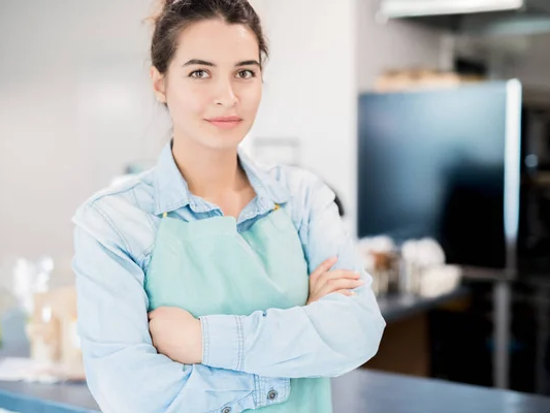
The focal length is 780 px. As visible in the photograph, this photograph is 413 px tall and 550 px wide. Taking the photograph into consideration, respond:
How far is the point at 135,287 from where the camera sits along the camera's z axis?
1.29 m

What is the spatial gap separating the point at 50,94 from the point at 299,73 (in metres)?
1.45

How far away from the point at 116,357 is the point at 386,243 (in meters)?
2.54

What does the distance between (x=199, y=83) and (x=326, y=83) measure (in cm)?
298

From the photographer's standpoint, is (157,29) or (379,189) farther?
(379,189)

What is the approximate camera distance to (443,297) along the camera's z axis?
354 centimetres

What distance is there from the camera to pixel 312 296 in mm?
1445

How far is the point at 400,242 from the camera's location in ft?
13.9

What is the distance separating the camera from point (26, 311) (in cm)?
251

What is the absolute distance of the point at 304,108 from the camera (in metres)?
4.32

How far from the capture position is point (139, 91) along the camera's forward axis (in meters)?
3.72

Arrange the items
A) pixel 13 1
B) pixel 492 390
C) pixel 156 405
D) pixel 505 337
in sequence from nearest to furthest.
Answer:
pixel 156 405 < pixel 492 390 < pixel 13 1 < pixel 505 337

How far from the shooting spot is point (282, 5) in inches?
171

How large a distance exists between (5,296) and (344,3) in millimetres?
2253

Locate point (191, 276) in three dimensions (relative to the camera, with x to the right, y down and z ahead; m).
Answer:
(-0.14, 0.12, 1.34)

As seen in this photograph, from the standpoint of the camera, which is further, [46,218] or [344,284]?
[46,218]

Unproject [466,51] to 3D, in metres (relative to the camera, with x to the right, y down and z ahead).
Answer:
(1.21, -0.98, 4.93)

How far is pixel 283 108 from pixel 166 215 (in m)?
3.09

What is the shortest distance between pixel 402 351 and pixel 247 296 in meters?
2.64

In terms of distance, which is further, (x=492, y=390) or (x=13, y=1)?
(x=13, y=1)

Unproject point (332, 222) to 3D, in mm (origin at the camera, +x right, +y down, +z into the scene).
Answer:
(113, 31, 1532)

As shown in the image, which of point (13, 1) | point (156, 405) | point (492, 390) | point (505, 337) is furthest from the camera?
point (505, 337)

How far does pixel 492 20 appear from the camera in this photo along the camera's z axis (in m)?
4.28
